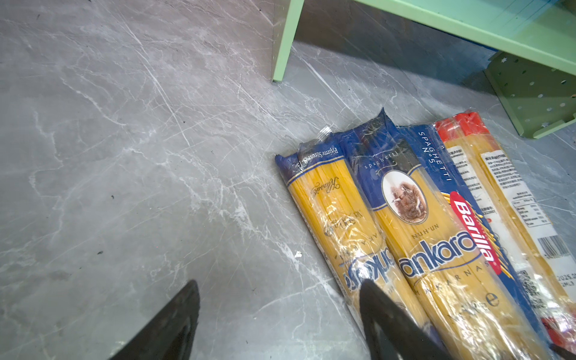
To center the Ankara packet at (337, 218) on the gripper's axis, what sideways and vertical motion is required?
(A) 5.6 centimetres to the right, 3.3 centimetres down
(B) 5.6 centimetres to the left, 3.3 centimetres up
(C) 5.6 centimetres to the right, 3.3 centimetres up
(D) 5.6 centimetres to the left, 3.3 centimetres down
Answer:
(A)
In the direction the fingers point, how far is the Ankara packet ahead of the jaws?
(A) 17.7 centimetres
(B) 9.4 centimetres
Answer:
(B)
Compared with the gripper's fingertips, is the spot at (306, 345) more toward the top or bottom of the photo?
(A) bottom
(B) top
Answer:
(A)
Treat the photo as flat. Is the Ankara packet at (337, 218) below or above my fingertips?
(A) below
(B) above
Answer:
(B)
